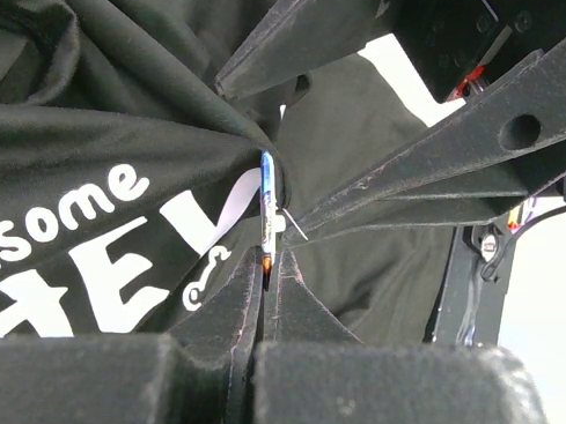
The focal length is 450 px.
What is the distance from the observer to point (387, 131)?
1.095 ft

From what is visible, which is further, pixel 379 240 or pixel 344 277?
pixel 379 240

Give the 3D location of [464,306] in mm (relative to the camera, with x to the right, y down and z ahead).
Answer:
(171, 89, 424)

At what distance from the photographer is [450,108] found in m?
0.408

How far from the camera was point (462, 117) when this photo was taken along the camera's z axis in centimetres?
11.3

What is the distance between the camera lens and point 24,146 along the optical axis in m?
0.130

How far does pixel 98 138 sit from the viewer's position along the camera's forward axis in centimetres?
13.6

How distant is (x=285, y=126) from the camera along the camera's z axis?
266mm

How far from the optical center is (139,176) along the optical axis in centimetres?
13.9

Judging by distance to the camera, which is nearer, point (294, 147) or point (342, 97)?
point (294, 147)

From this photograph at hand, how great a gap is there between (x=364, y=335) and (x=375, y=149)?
13.1 cm

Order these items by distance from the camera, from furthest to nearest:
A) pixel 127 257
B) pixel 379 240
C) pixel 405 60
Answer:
pixel 405 60
pixel 379 240
pixel 127 257

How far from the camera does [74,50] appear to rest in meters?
0.165

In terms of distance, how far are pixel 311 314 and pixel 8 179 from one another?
0.323 ft

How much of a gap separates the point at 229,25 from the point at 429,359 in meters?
0.233

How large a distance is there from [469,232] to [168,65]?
34.9 cm

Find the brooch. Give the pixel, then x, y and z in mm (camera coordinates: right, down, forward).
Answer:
(266,207), at (-5, -1, 133)

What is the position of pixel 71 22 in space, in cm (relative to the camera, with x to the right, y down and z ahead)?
(-7.7, -6.9, 16.3)
